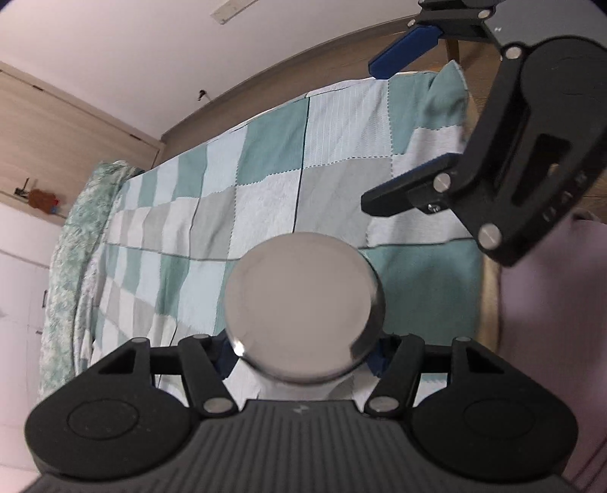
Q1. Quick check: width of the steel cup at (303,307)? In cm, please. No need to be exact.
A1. 6cm.

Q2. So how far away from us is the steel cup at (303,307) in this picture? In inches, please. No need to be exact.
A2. 4in.

